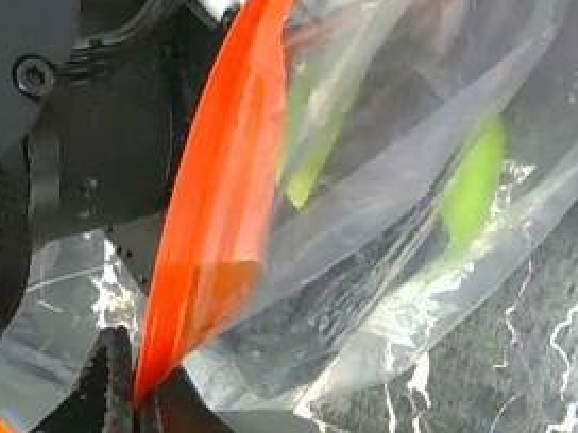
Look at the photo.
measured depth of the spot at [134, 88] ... 172mm
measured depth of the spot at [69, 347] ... 432mm
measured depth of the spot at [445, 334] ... 342mm
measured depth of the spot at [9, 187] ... 134mm
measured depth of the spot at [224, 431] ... 96mm
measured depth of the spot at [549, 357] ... 326mm
